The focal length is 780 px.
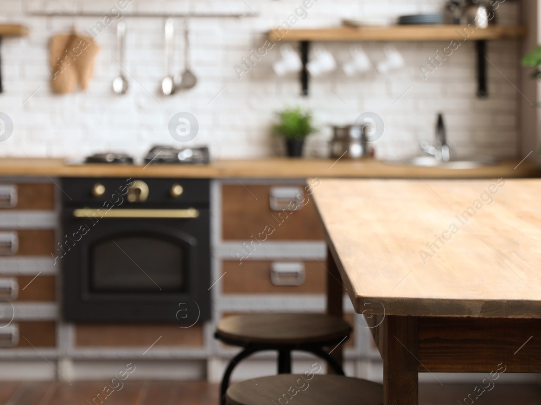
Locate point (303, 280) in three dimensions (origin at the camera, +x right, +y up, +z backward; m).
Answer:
(0.15, -0.37, -3.66)

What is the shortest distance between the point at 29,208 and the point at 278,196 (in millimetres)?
1160

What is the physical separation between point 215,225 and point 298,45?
1.21m

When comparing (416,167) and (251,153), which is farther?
(251,153)

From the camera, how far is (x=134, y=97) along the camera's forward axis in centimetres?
429

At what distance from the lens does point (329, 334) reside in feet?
6.82

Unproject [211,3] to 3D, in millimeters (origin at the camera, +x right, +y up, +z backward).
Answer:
(-318, 1075, -4247)

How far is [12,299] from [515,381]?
2414 millimetres

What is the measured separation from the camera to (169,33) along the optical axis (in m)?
4.24

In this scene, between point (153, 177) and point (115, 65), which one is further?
point (115, 65)

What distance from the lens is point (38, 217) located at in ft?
11.9

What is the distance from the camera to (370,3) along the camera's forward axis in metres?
4.24

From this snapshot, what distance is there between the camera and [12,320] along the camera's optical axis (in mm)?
3670

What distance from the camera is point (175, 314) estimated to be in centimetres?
363

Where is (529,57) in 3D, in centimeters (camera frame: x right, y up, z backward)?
(112, 63, -338)

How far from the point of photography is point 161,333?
3667 millimetres

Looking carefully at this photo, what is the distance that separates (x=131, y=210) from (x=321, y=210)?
178cm

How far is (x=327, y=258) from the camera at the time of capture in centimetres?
257

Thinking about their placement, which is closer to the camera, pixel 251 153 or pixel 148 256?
pixel 148 256

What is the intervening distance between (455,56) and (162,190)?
1.79 m

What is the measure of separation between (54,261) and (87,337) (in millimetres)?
389
